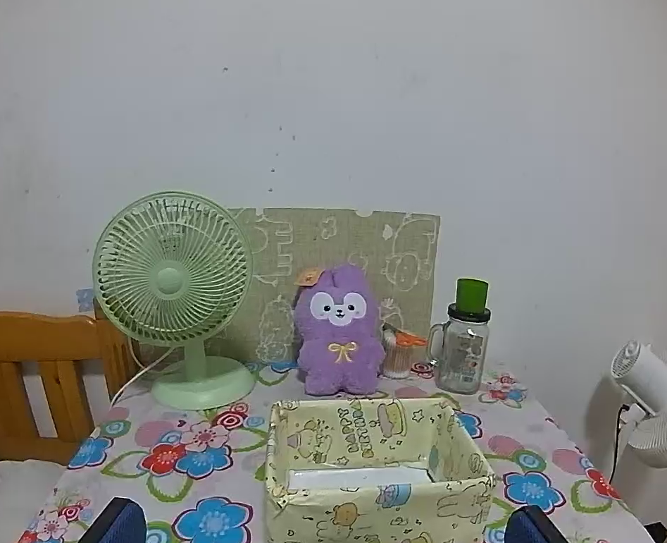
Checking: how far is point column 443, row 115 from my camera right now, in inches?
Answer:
Roughly 29.1 inches.
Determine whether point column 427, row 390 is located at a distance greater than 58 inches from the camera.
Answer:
No.
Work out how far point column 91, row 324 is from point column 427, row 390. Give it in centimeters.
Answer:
Roughly 61.6 centimeters.
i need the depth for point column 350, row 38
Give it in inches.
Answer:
Roughly 27.5 inches.
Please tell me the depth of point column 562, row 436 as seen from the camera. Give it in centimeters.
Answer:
Roughly 55.3 centimeters.
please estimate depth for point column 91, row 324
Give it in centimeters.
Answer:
Roughly 71.4 centimeters.
